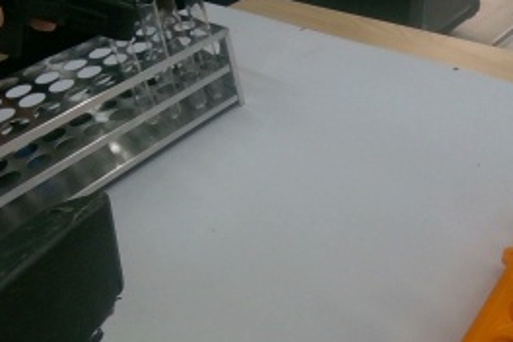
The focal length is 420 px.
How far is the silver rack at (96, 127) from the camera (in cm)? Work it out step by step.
Actual size ≈ 11.3 cm
Edges: (44, 61), (102, 185)
Size in pixels = √((102 − 44)² + (185 − 61)²) = 137 px
Distance from the camera = focal length × actual size ÷ size in pixels = 420 × 11.3 ÷ 137 = 34.6 cm
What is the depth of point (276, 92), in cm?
41.4
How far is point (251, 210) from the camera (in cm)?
30.3
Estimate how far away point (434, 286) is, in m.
0.243
